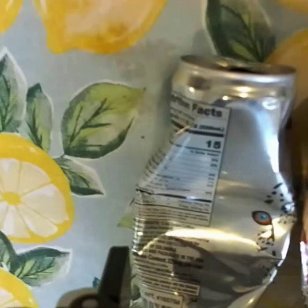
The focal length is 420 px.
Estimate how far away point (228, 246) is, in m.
0.222
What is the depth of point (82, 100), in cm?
23.5
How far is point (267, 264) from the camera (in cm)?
22.4
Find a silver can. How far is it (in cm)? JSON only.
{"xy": [209, 172], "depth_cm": 19.9}
